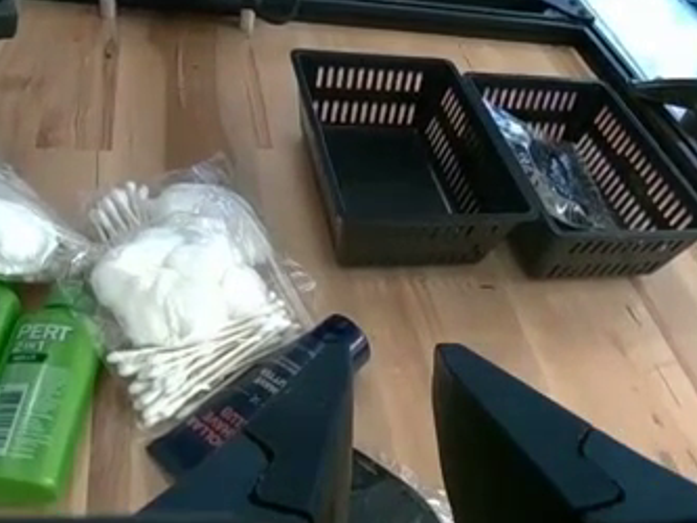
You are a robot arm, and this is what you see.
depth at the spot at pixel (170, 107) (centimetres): 44.9
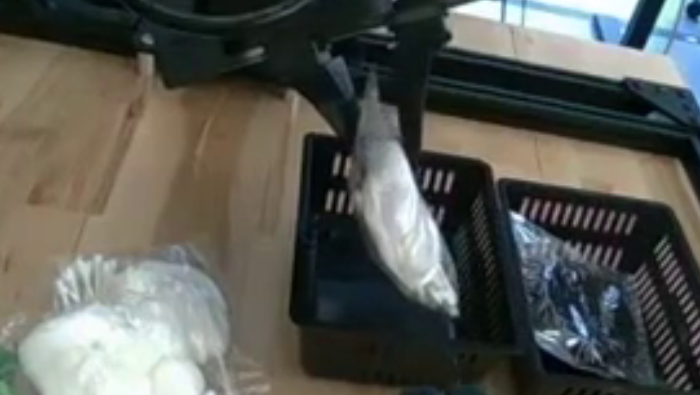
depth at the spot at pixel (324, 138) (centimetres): 49.1
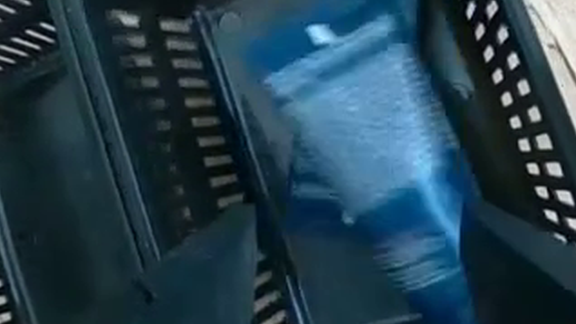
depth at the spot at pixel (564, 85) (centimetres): 16.9
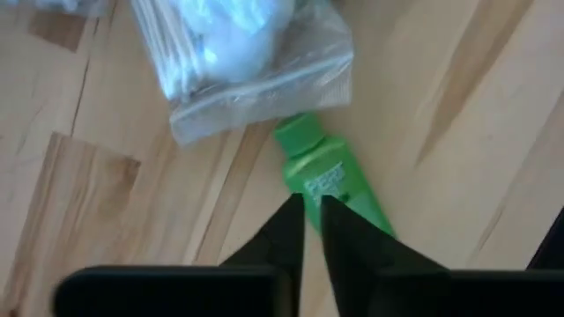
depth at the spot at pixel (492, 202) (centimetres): 20.1
